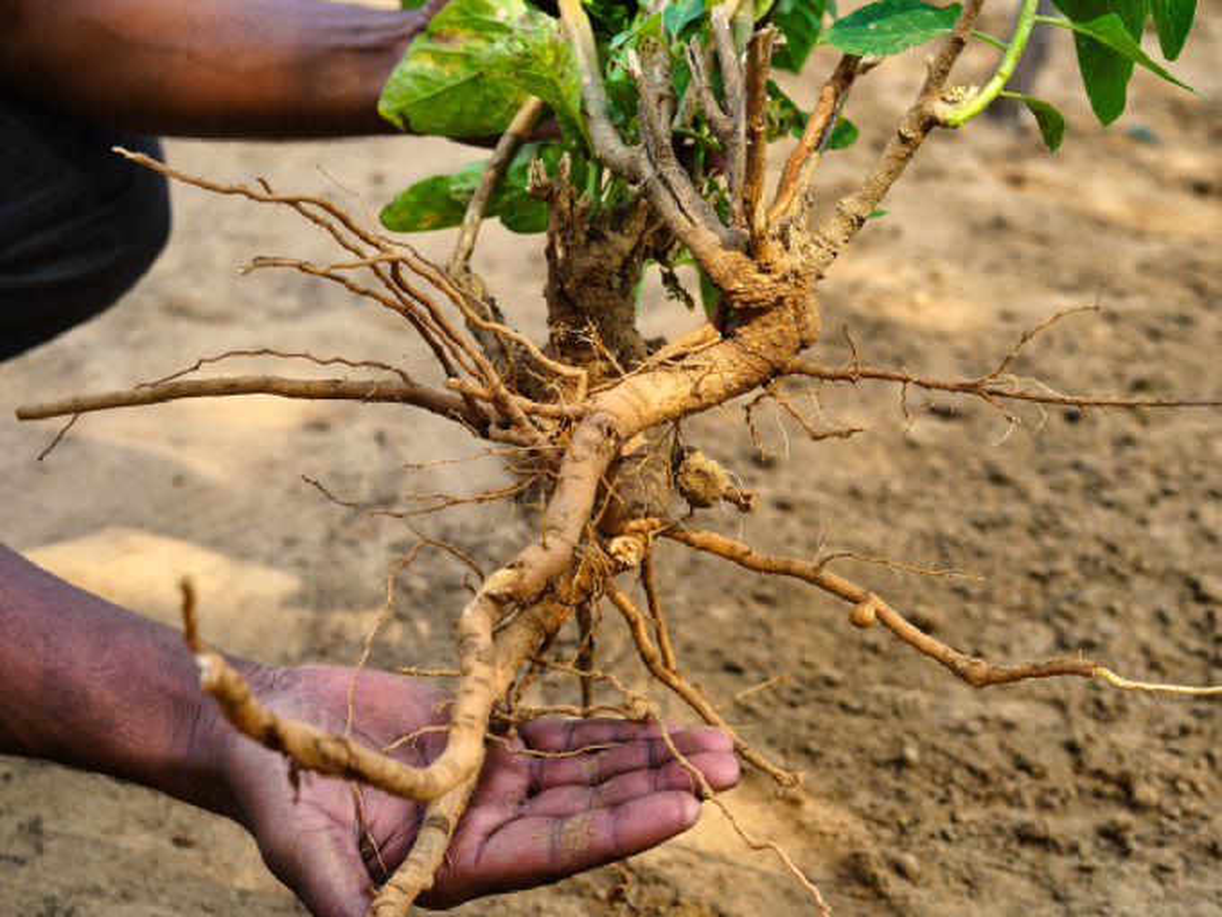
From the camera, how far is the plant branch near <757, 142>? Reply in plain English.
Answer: Close to 41.5 cm.
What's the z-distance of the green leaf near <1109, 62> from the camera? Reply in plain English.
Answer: Depth: 45.6 cm.
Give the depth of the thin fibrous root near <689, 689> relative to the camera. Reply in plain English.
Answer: Roughly 47.9 cm.
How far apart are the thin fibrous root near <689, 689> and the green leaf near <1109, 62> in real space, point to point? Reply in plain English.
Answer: ~26.6 cm
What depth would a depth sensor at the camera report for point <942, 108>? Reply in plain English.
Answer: 43.0 cm from the camera.
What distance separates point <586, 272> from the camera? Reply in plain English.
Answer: Maybe 48.5 cm.
